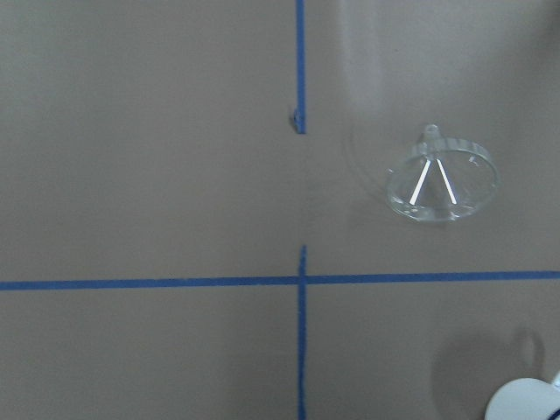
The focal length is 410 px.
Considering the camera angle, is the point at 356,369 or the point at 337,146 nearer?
the point at 356,369

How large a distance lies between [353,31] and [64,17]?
0.357m

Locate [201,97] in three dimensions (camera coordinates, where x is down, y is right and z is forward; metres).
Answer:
(-0.138, -0.095, 0.490)

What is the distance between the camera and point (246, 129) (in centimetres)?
48.7

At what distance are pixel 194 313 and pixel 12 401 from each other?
0.707ft

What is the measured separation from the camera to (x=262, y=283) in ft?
1.522

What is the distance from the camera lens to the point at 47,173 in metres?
0.472

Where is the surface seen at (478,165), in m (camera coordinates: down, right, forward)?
(-0.056, 0.239, 0.491)

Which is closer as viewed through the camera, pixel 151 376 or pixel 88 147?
pixel 151 376

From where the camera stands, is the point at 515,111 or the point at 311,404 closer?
the point at 311,404

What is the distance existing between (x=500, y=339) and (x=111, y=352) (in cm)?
43.8

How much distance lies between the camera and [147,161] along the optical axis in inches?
18.81

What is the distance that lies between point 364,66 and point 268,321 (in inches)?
12.89

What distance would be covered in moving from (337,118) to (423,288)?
224mm

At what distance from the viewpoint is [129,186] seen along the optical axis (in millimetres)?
473

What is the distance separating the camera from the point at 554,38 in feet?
1.691

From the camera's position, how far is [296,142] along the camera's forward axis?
0.487 m

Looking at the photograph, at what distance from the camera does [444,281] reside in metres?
0.471

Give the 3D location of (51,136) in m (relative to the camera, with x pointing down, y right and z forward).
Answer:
(-0.089, -0.269, 0.478)

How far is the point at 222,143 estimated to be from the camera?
0.484m

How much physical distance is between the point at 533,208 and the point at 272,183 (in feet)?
1.028
